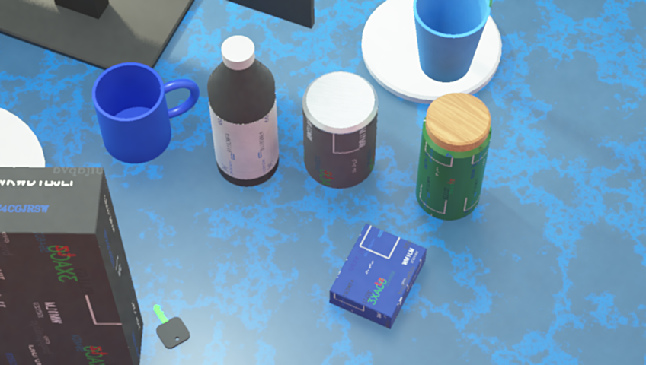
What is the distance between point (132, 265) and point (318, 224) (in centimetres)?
19.0

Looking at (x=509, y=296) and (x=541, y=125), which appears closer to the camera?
(x=509, y=296)

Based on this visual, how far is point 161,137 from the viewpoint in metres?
1.406

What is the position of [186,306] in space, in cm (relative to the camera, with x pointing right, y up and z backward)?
(-13.3, -12.1, -133.5)

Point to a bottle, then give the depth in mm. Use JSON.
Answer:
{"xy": [244, 115], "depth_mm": 1298}

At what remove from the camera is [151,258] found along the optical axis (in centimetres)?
136.3

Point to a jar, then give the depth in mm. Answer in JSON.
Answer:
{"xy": [452, 156], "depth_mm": 1280}

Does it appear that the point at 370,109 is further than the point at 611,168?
No

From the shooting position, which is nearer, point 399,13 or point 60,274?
point 60,274

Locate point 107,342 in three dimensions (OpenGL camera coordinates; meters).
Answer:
(-0.192, -0.143, -1.218)

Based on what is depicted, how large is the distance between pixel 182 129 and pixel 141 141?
0.067m

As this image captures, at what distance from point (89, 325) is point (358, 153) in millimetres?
327

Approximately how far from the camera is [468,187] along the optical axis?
133.1cm

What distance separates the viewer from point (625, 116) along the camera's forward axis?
1.452 m

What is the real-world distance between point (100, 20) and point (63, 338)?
0.436 m

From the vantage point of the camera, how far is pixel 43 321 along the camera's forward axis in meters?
1.183

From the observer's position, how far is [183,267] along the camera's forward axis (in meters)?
1.357

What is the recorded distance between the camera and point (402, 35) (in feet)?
4.897

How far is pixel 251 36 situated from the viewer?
1.510 m
